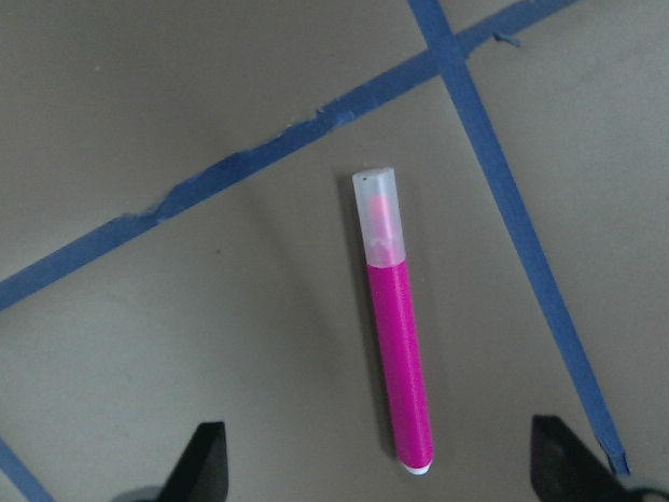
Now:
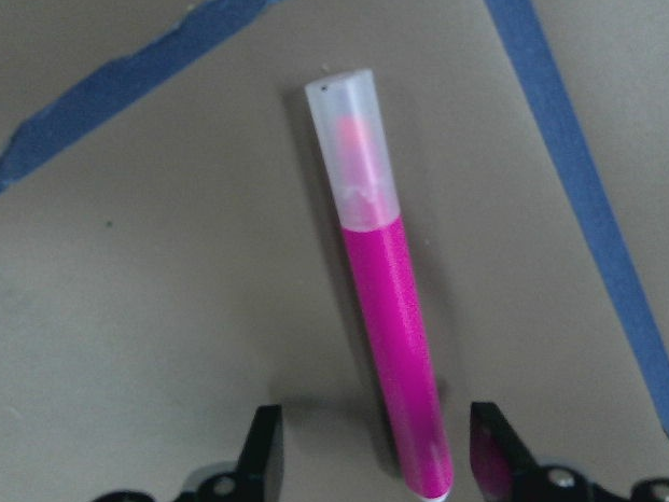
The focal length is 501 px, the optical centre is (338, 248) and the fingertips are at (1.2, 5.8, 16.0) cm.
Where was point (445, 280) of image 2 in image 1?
[434, 307]
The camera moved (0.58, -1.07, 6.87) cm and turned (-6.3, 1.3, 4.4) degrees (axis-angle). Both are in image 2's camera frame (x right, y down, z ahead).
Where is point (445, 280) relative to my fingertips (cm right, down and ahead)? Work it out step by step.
Match in image 1: (434, 307)
Lens distortion: small
With the camera's turn undone = (434, 307) rotated by (6.3, -1.3, -4.4) degrees = (424, 245)
Disparity in y = 245 − 280 = -35 px
Pixels from centre = 245 − 248 = -3 px
Depth = (focal length × move down − pixels from centre × move ahead) / disparity = (501 × (-1.07) − (-3) × 6.87) / (-35) = (-536.07 − (-20.61)) / (-35) = -515.46 / (-35) = 14.7 cm
Right of the camera = (x − centre x) × depth / focal length = (445 − 338) × 14.7 / 501 = 3.1 cm
Down from the camera = (y − centre y) × depth / focal length = (280 − 248) × 14.7 / 501 = 0.9 cm
From the fingertips = (right, down, depth) − fingertips = (3.1, 0.9, 14.7) − (1.2, 5.8, 16.0) = (1.9, -4.9, -1.3) cm
Would the fingertips close on that exact spot? no
